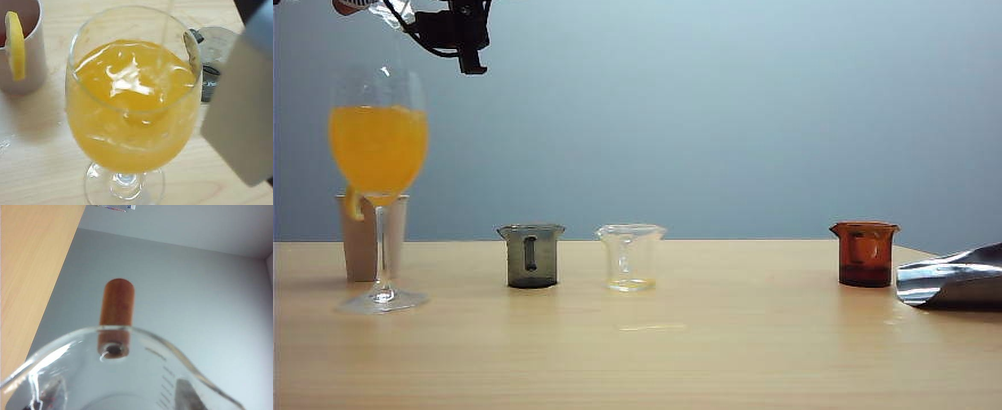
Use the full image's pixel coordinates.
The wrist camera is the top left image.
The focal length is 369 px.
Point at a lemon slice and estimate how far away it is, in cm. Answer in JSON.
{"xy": [15, 42], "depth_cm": 27.1}
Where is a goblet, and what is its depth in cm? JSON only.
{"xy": [132, 97], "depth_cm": 18.7}
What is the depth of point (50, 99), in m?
0.38
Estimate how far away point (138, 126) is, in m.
0.18
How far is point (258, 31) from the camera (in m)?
0.07
